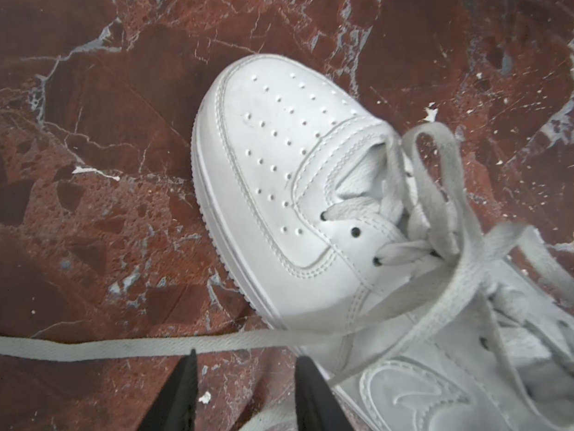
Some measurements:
Left or right of the gripper: the shoe at pixel (486,385)? Answer in a sentence. Answer: To grasp the shoe at pixel (486,385), the jaws have to slide right.
